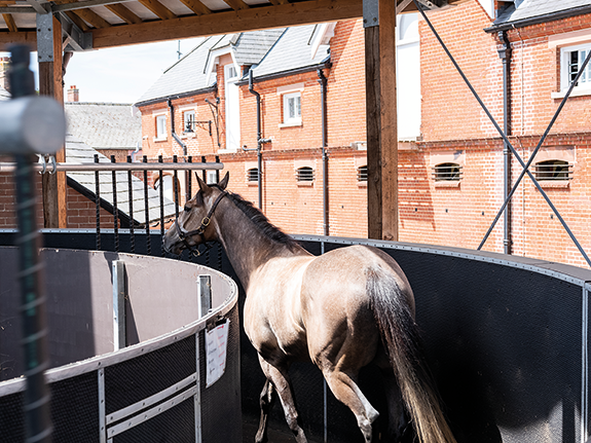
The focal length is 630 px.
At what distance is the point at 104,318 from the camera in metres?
5.21

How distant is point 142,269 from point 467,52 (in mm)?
14192

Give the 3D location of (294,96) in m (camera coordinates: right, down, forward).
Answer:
(-0.04, -4.53, 22.76)

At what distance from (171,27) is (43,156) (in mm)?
2792

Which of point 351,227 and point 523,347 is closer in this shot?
point 523,347

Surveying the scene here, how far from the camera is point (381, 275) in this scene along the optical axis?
377 cm

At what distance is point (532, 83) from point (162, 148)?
19386mm

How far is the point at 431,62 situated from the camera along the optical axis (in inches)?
703

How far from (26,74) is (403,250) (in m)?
4.13

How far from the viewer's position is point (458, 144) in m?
17.0

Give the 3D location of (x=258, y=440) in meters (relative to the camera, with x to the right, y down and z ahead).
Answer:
(-0.30, 1.76, 5.05)

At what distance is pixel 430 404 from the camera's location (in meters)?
3.58

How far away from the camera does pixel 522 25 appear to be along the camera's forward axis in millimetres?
15494

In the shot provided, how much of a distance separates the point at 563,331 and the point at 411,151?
1552 cm

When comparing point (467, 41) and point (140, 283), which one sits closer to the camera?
point (140, 283)

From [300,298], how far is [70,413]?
87.9 inches

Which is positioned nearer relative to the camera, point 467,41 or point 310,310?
point 310,310

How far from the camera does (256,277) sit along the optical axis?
498cm

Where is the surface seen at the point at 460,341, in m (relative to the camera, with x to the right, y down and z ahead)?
(1.08, 0.78, 4.13)

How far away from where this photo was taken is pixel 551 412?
3207 millimetres

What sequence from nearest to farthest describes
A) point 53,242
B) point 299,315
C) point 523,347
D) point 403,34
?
point 523,347 → point 299,315 → point 53,242 → point 403,34

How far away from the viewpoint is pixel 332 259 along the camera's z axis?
401 centimetres

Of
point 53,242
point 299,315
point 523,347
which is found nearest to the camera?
point 523,347
